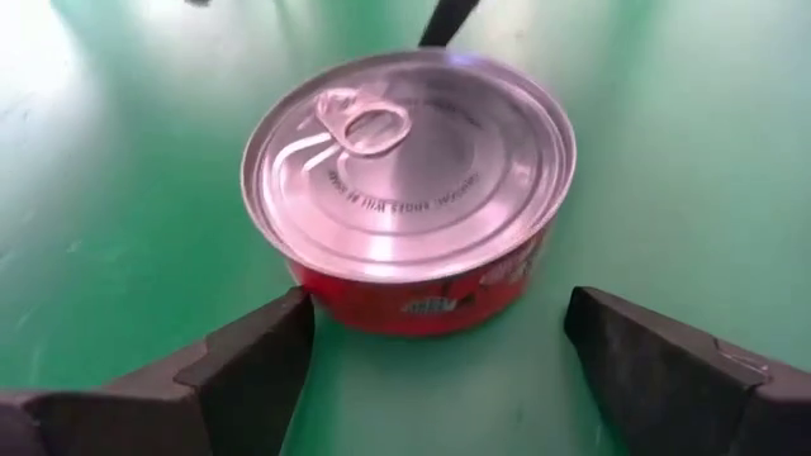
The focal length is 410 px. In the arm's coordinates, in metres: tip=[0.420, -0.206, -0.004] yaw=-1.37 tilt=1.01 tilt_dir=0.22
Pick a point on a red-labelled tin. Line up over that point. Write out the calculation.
Red-labelled tin: pixel (409, 160)
Going straight down, the gripper lands at: (446, 303)
Gap right in the image ≈ -0.008 m
Gap up in the image ≈ 0.020 m
Image right, in the arm's axes = (cos(yaw), sin(yaw)) = (cos(-1.37), sin(-1.37)) = (0.199, -0.980)
Image up, in the arm's axes = (-sin(yaw), cos(yaw)) = (0.980, 0.199)
Move = gap right × image right + gap up × image up = -0.008 × (0.199, -0.980) + 0.020 × (0.980, 0.199) = (0.018, 0.012) m
Goal = tip + move = (0.420, -0.206) + (0.018, 0.012) = (0.438, -0.194) m
Length of the move = √(0.018² + 0.012²) = 0.022 m
Lined up to begin with (within 0.02 m)? 0.022 ≥ 0.02, so no
